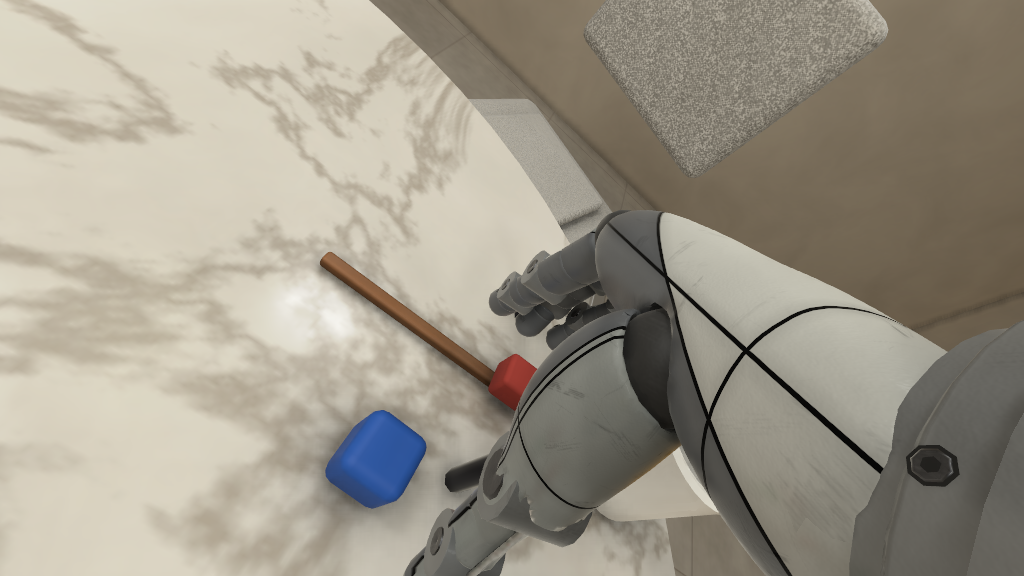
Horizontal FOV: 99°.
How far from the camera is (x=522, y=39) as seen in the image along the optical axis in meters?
2.29

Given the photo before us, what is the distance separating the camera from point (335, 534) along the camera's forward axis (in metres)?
0.24

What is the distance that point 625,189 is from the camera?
257.3cm

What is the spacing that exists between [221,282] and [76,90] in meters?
0.15

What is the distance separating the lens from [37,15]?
0.28m

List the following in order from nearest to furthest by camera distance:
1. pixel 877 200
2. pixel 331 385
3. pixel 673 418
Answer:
pixel 673 418
pixel 331 385
pixel 877 200

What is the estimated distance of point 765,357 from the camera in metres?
0.06

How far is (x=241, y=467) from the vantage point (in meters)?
0.23

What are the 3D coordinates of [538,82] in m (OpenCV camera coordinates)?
(0.146, -1.128, 2.411)

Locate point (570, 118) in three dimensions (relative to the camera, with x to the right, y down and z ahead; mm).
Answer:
(331, -960, 2487)

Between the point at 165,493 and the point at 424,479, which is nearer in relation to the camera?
the point at 165,493

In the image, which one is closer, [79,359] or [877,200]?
[79,359]

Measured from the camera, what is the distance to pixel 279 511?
23.0 cm

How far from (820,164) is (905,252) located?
0.75m

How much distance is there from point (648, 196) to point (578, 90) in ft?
2.45

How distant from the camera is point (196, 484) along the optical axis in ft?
0.71

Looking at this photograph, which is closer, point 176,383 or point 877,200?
point 176,383

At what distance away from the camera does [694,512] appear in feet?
0.98

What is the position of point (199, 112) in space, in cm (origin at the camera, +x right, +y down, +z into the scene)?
(-22.2, -12.4, 31.1)

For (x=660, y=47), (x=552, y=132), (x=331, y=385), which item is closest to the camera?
(x=331, y=385)

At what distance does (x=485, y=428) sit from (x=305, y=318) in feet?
0.49

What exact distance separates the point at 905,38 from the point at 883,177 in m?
0.65

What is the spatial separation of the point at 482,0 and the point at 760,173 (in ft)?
5.65
